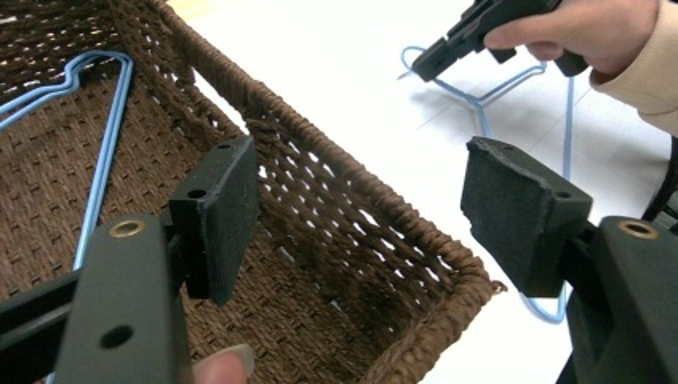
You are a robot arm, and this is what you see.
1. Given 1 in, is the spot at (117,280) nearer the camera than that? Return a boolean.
False
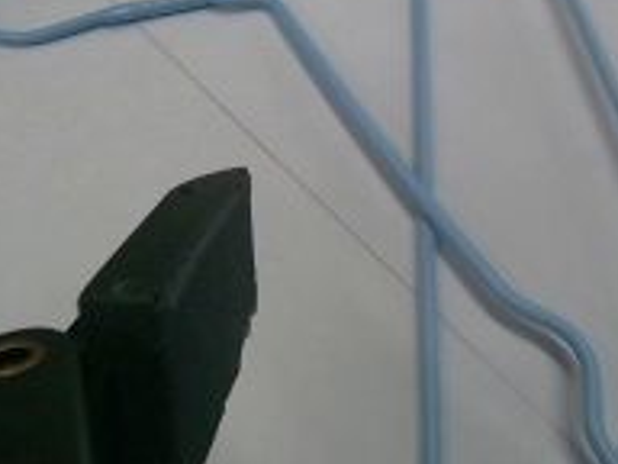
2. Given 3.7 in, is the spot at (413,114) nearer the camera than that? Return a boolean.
False
